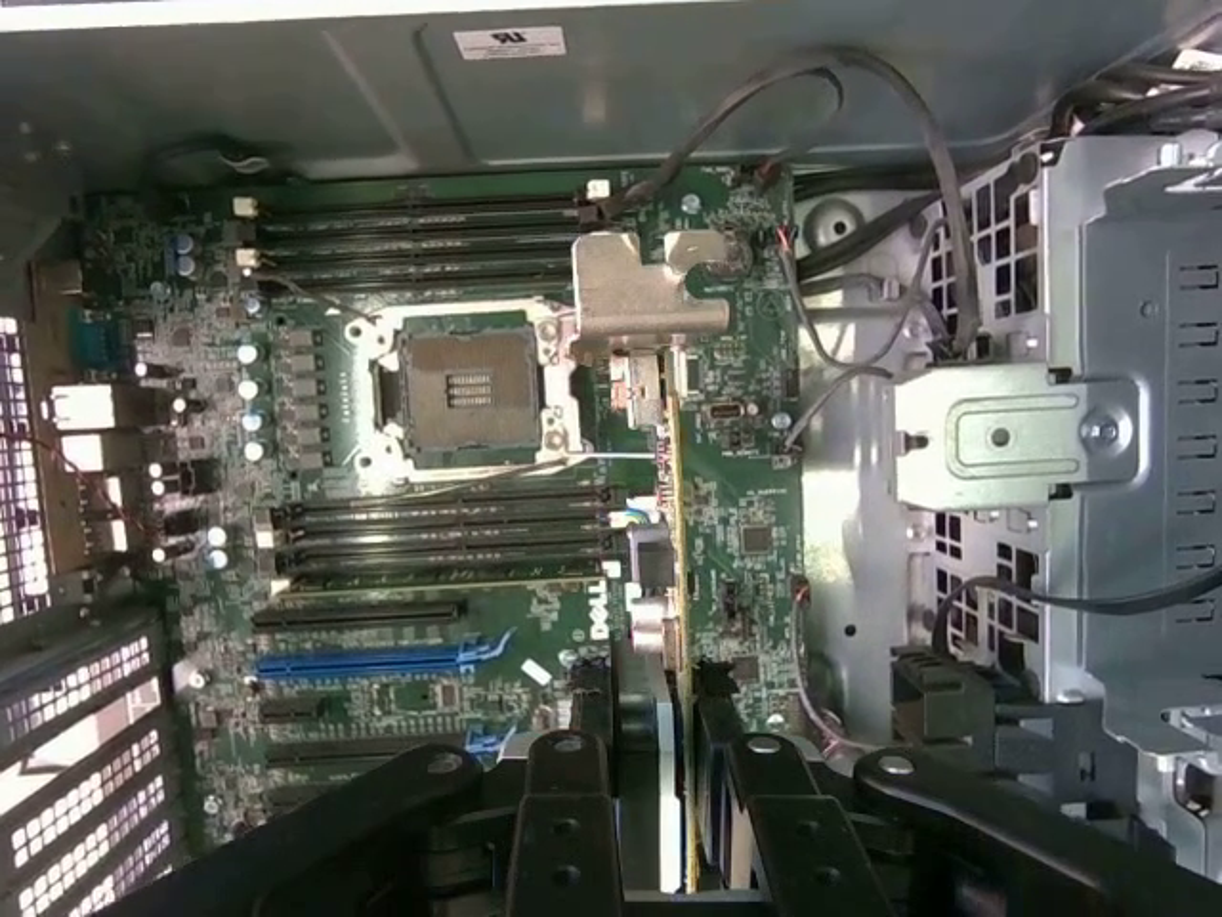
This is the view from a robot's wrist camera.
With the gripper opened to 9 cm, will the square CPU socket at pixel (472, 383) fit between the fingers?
yes
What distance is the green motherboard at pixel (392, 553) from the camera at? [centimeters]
32.6 cm
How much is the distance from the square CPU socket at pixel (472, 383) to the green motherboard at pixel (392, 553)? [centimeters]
8.1 cm
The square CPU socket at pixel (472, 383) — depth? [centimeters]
32.2 cm
